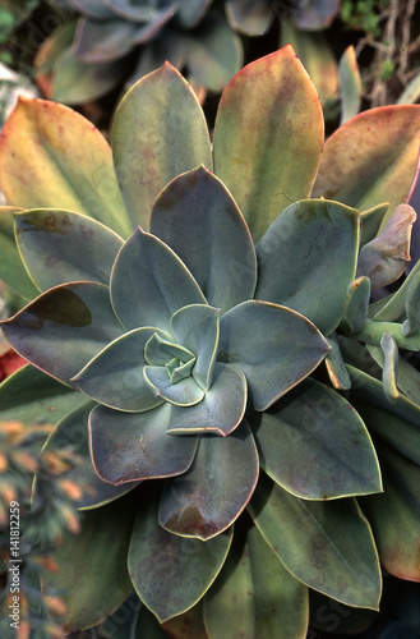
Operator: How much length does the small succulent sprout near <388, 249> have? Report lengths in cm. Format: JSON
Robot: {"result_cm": 4.2}
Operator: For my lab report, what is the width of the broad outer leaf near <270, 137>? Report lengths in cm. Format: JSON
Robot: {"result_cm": 5.3}
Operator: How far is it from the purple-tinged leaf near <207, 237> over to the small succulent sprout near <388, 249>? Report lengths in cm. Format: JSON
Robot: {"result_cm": 8.7}
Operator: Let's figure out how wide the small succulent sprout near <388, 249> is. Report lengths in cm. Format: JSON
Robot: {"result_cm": 2.0}
